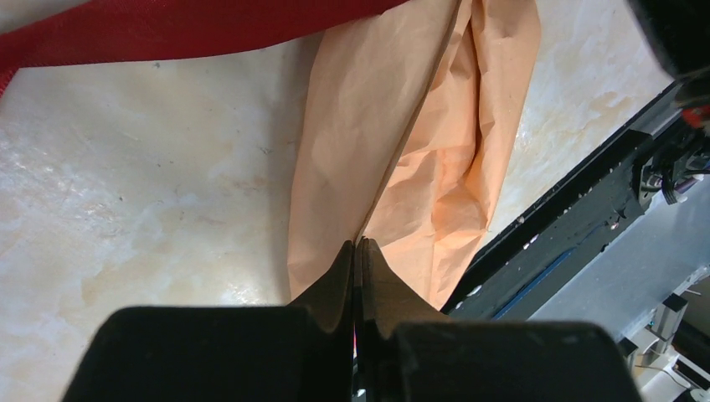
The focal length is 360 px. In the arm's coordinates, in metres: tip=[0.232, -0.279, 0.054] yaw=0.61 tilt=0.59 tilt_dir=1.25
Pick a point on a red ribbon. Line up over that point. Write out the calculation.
Red ribbon: pixel (107, 31)
Going straight down, the gripper lands at: (322, 203)
Offset right in the image ~ -0.068 m
Offset up in the image ~ 0.081 m
Image right, in the arm's axes = (cos(yaw), sin(yaw)) = (cos(0.61), sin(0.61)) = (0.820, 0.573)
Image up, in the arm's axes = (-sin(yaw), cos(yaw)) = (-0.573, 0.820)
Move = offset right * image right + offset up * image up = -0.068 * (0.820, 0.573) + 0.081 * (-0.573, 0.820) = (-0.102, 0.027) m
New position = tip + move = (0.232, -0.279) + (-0.102, 0.027) = (0.130, -0.252) m
Distance to move = sqrt((-0.102)**2 + 0.027**2) = 0.106 m
Already lined up (within 0.02 m)? 0.106 >= 0.02, so no
